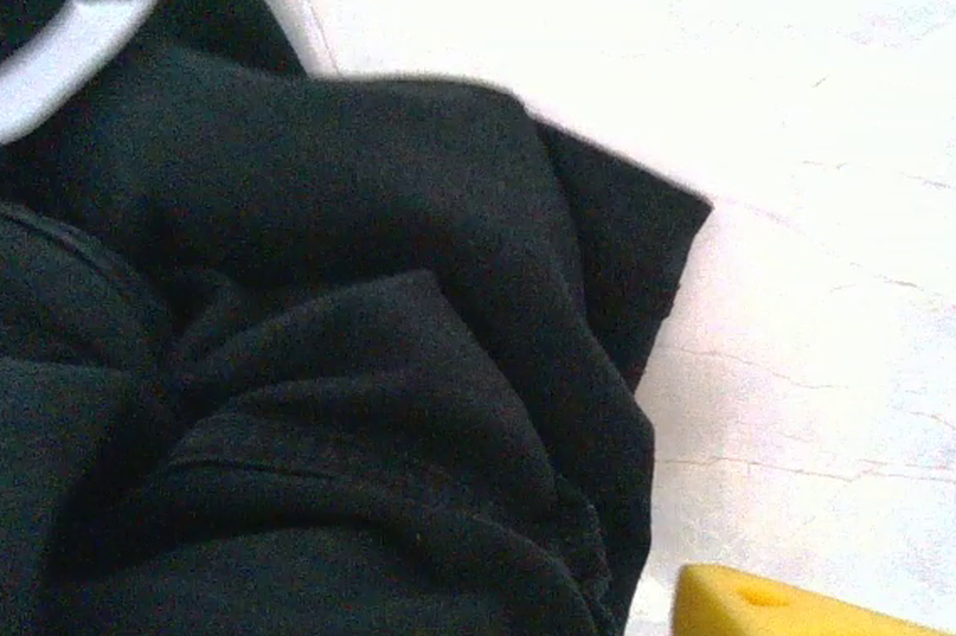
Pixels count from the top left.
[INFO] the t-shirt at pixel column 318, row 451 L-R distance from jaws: left 0.8 in
